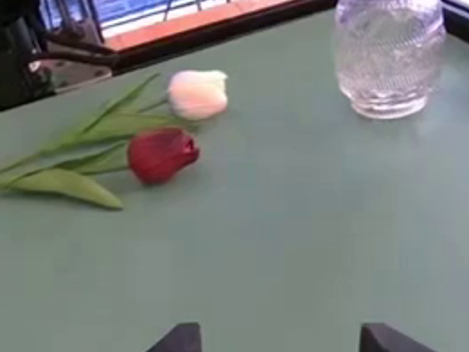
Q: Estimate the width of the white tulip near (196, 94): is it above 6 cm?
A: No
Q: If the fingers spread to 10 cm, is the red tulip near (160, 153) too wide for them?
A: No
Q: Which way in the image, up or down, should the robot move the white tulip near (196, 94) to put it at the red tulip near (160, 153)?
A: Down
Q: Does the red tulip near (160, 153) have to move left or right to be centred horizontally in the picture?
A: Right
